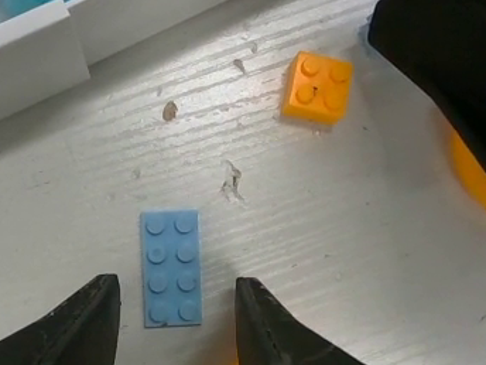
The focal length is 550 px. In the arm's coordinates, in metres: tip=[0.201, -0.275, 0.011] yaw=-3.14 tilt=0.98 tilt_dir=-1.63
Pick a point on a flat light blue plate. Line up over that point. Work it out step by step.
Flat light blue plate: pixel (171, 268)
Spot straight below the gripper: (182, 288)
Offset right in the image ~ -0.003 m
Offset up in the image ~ 0.005 m
Image right, in the arm's axes = (cos(yaw), sin(yaw)) = (cos(-3.14), sin(-3.14)) = (-1.000, -0.002)
Image up, in the arm's axes = (-sin(yaw), cos(yaw)) = (0.002, -1.000)
Move = offset right * image right + offset up * image up = -0.003 * (-1.000, -0.002) + 0.005 * (0.002, -1.000) = (0.003, -0.005) m
Target = tip + move = (0.201, -0.275) + (0.003, -0.005) = (0.204, -0.280) m
Distance to move = sqrt(0.003**2 + (-0.005)**2) = 0.006 m
Already lined up (within 0.02 m)? 0.006 < 0.02, so yes
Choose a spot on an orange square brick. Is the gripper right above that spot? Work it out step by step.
Orange square brick: pixel (318, 89)
Spot straight below the gripper: (182, 288)
Offset right in the image ~ 0.037 m
Offset up in the image ~ 0.054 m
Image right, in the arm's axes = (cos(yaw), sin(yaw)) = (cos(-3.14), sin(-3.14)) = (-1.000, -0.002)
Image up, in the arm's axes = (-sin(yaw), cos(yaw)) = (0.002, -1.000)
Move = offset right * image right + offset up * image up = 0.037 * (-1.000, -0.002) + 0.054 * (0.002, -1.000) = (-0.037, -0.054) m
Target = tip + move = (0.201, -0.275) + (-0.037, -0.054) = (0.164, -0.329) m
Distance to move = sqrt((-0.037)**2 + (-0.054)**2) = 0.065 m
Lined up (within 0.02 m)? 0.065 >= 0.02, so no
